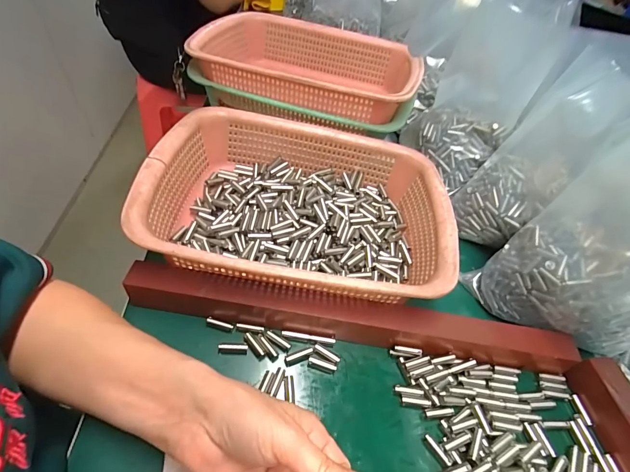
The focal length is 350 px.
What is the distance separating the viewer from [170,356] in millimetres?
235

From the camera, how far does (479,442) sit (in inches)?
10.73

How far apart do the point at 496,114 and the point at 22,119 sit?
1.641 m

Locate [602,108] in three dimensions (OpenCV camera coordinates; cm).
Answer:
(25.8, -11.5, 31.2)

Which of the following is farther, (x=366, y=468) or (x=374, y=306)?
(x=374, y=306)

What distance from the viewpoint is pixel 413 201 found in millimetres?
412

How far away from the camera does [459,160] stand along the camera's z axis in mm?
442

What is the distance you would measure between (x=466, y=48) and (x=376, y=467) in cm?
45.6

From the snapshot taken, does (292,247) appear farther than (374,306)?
Yes

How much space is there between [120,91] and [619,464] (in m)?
1.439

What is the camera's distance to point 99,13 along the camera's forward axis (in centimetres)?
93.6

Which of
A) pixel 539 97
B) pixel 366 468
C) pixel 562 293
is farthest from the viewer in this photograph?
pixel 539 97

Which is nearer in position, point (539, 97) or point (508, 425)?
point (508, 425)

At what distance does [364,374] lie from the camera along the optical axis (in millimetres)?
307

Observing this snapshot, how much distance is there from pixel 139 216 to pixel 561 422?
1.293ft

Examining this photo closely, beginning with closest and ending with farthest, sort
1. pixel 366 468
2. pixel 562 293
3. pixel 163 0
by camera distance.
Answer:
pixel 366 468
pixel 562 293
pixel 163 0

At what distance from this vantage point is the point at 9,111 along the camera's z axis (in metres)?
1.309

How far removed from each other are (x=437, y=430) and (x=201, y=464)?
18.8 cm

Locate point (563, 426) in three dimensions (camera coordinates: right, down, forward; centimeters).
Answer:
(21.1, 16.1, 29.5)

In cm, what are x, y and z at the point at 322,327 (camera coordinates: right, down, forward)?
(0.7, 8.6, 32.6)

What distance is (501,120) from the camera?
43.1 centimetres

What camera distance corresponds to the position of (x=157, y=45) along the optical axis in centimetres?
96.6

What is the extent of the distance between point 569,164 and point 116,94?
132.3cm
